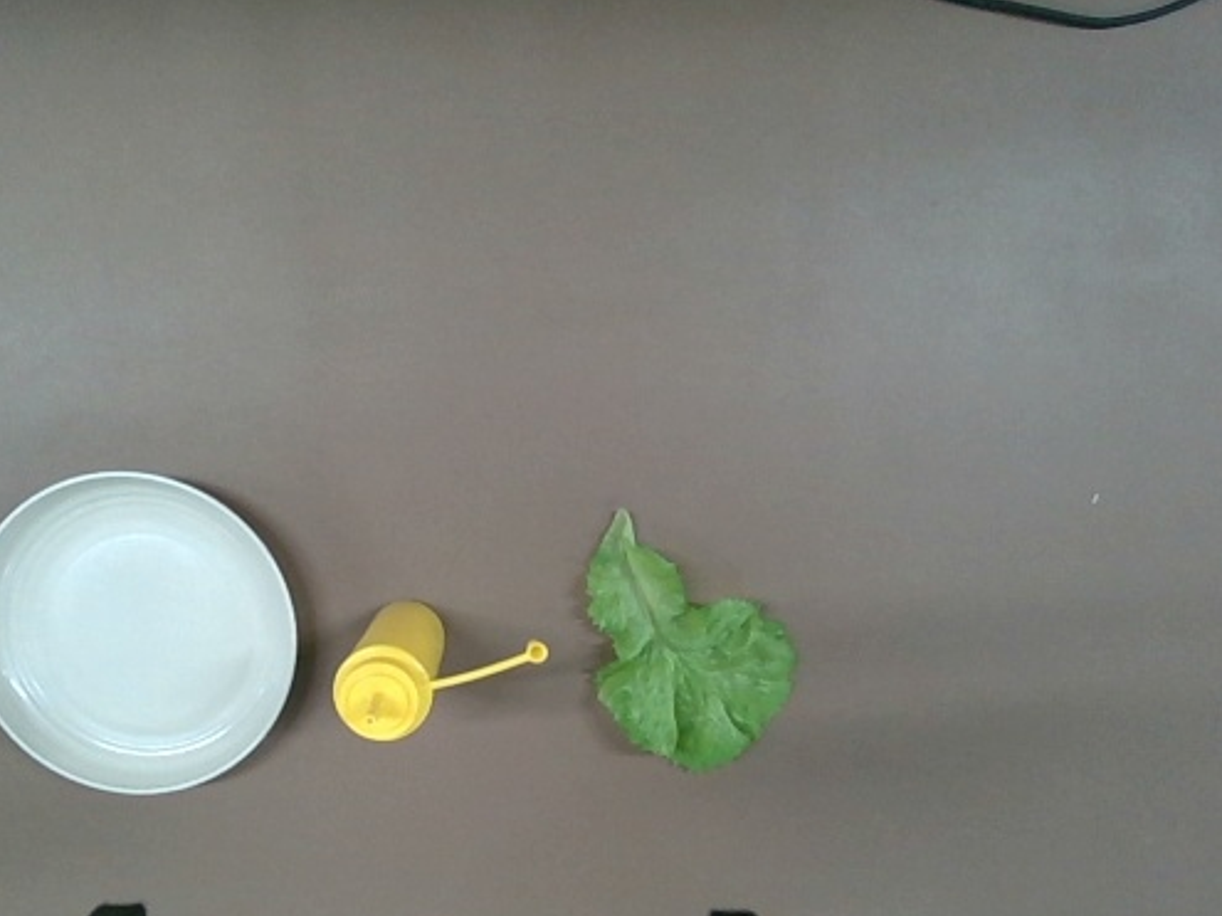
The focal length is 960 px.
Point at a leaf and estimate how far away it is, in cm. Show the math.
Pixel: (694, 682)
Opposite edges: (591, 601), (767, 724)
Size in the image = sqrt((767 - 591)^2 + (724 - 601)^2) = 215 px
Real size: about 13.8 cm
Depth = focal length * real size / size in the image = 960 * 13.8 / 215 = 61.6 cm
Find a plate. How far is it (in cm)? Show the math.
Pixel: (129, 620)
Opposite edges: (130, 472), (130, 793)
Size in the image = 793 - 472 = 321 px
Real size: about 19.7 cm
Depth = focal length * real size / size in the image = 960 * 19.7 / 321 = 58.9 cm
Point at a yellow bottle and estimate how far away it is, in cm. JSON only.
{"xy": [386, 682], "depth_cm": 45.0}
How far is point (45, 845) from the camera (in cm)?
61.7
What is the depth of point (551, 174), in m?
0.555
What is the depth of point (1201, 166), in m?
0.561
